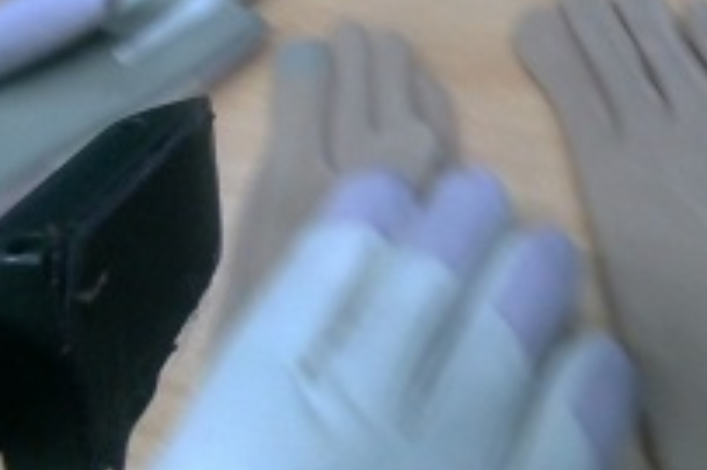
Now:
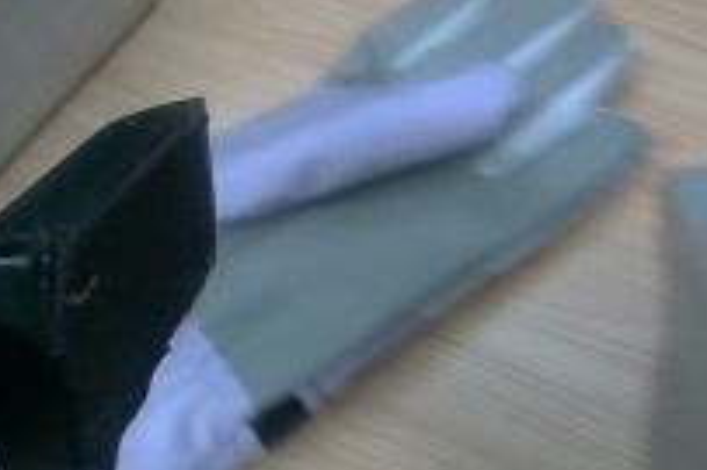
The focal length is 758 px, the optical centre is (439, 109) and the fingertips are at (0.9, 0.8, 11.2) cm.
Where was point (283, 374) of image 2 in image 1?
out of view
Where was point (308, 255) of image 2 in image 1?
out of view
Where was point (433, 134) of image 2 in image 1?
[50, 20]
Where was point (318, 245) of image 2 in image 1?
out of view
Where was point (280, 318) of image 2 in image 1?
out of view
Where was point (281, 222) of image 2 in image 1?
out of view
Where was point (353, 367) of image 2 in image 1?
out of view
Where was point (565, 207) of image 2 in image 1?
[185, 77]
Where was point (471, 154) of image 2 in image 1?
[108, 45]
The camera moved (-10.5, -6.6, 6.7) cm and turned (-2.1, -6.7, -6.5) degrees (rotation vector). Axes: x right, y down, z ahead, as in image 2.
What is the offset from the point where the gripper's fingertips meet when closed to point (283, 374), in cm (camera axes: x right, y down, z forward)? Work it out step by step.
Same point in image 1: out of view, so can't triangulate
Depth ≈ 21.0 cm
Right of the camera = (x − centre x) × depth ÷ focal length = (283 − 439) × 21.0 ÷ 758 = -4.3 cm
Down from the camera = (y − centre y) × depth ÷ focal length = (374 − 109) × 21.0 ÷ 758 = 7.3 cm
Offset = (right, down, depth) − fingertips = (-4.3, 7.3, 21.0) − (0.9, 0.8, 11.2) = (-5.2, 6.5, 9.8) cm
Between the fingers? no
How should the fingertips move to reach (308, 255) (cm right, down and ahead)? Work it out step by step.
Same point in image 1: out of view, so can't triangulate
Depth ≈ 23.1 cm
Right of the camera = (x − centre x) × depth ÷ focal length = (308 − 439) × 23.1 ÷ 758 = -4.0 cm
Down from the camera = (y − centre y) × depth ÷ focal length = (255 − 109) × 23.1 ÷ 758 = 4.4 cm
Offset = (right, down, depth) − fingertips = (-4.0, 4.4, 23.1) − (0.9, 0.8, 11.2) = (-4.9, 3.6, 11.9) cm
Between the fingers? no
